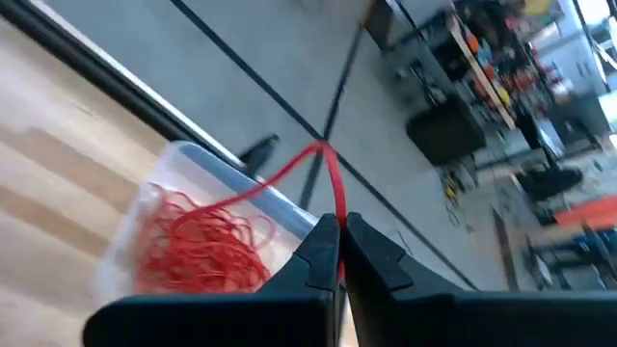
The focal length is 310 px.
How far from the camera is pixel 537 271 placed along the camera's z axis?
5.123m

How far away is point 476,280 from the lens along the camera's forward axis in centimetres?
313.6

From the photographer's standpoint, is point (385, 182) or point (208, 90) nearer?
point (208, 90)

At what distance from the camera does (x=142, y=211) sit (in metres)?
0.303

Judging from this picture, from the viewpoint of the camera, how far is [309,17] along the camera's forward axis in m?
2.601

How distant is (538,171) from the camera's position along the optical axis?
440.5 centimetres

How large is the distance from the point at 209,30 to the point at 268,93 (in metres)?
0.462

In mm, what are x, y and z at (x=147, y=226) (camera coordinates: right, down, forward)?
(-161, 51, 301)

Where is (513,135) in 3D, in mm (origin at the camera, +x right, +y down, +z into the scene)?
(2464, -473, 3845)

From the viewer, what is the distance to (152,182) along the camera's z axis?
32.1 centimetres

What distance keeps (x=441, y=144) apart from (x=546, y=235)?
9.818 feet

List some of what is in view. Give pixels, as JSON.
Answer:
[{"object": "red rubber band", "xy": [336, 181]}]

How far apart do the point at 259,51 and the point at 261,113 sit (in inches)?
18.34

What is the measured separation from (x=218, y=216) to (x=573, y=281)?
606.7 cm

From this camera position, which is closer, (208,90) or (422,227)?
(208,90)

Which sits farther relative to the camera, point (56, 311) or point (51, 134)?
point (51, 134)

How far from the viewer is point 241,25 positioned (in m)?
1.921

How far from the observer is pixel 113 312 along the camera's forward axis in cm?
3.5
